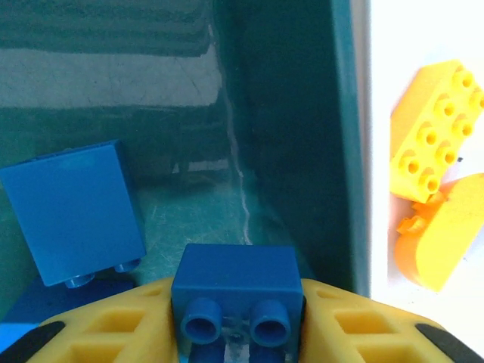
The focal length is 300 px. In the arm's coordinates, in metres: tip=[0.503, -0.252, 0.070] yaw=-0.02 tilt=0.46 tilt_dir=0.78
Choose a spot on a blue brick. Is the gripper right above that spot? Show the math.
Blue brick: pixel (236, 278)
Spot straight below the gripper: (239, 292)
Error right in the image ≈ -0.007 m
Error up in the image ≈ 0.014 m
Image right, in the arm's axes = (cos(yaw), sin(yaw)) = (cos(-0.02), sin(-0.02)) = (1.000, -0.020)
Image up, in the arm's axes = (-sin(yaw), cos(yaw)) = (0.020, 1.000)
Move = error right · image right + error up · image up = -0.007 · (1.000, -0.020) + 0.014 · (0.020, 1.000) = (-0.007, 0.014) m
Target = tip + move = (0.503, -0.252) + (-0.007, 0.014) = (0.496, -0.238) m
Length of the move = √((-0.007)² + 0.014²) = 0.016 m
Lined up (within 0.02 m)? 0.016 < 0.02, so yes
